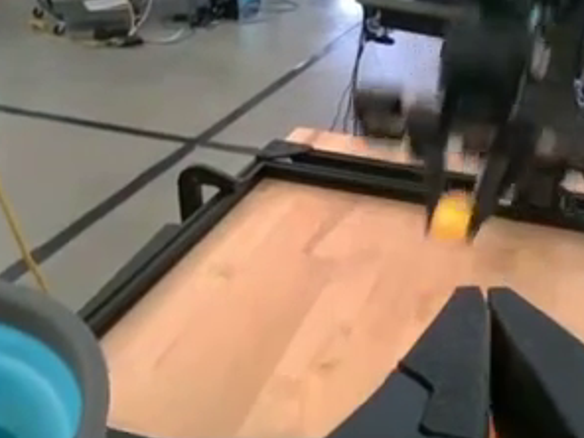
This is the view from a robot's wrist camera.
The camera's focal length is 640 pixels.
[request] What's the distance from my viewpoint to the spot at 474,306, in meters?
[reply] 0.093 meters
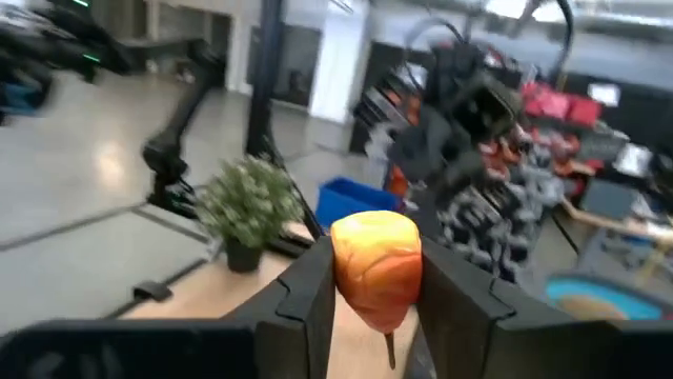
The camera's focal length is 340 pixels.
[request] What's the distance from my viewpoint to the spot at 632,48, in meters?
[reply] 3.687 meters
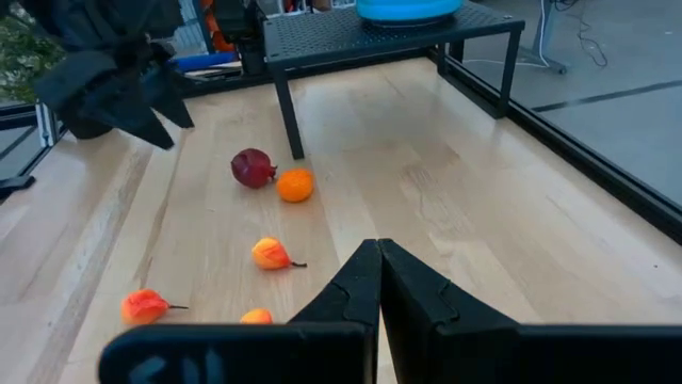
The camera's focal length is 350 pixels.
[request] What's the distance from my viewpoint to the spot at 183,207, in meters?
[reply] 0.418 meters
